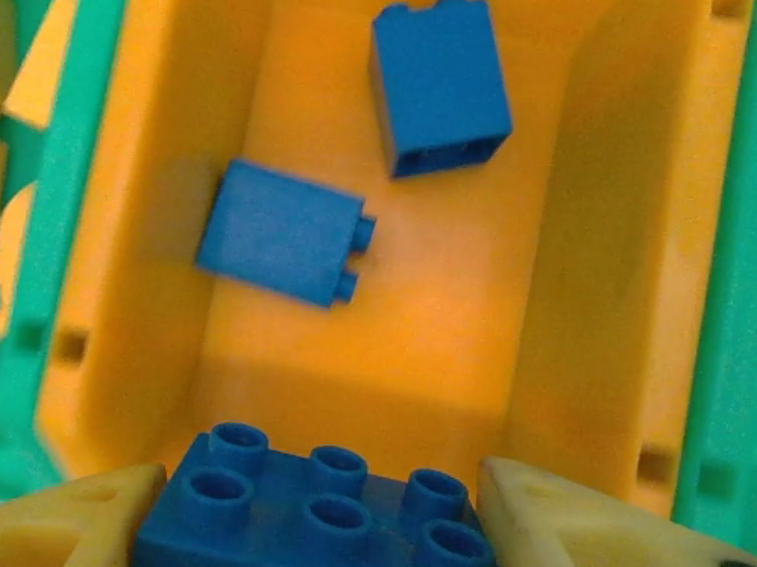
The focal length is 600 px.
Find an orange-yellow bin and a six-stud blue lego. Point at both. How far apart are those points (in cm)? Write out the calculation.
Orange-yellow bin: at (615, 220), depth: about 13.2 cm
Six-stud blue lego: at (326, 538), depth: about 6.9 cm
Offset across the image: about 7.9 cm
Depth offset = 13.2 - 6.9 = 6.3 cm
Total distance = sqrt(offset across the image^2 + depth offset^2) = sqrt(7.9^2 + 6.3^2) = 10.1 cm
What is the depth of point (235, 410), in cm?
18.9
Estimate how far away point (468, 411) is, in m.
0.18
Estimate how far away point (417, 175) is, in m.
0.19
